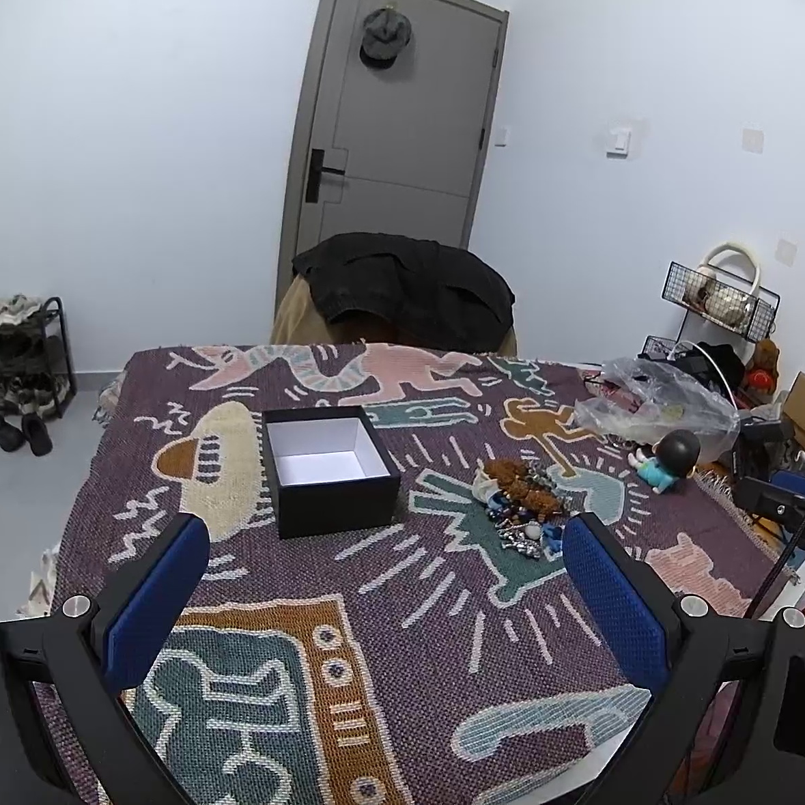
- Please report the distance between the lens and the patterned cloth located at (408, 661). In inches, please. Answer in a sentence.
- The patterned cloth located at (408, 661) sits 10 inches from the camera.
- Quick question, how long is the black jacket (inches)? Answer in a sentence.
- The estimate for the length of the black jacket is 19 inches.
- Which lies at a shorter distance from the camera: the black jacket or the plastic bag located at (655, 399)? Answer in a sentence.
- Between the black jacket and the plastic bag located at (655, 399), the lens is nearest to the plastic bag.
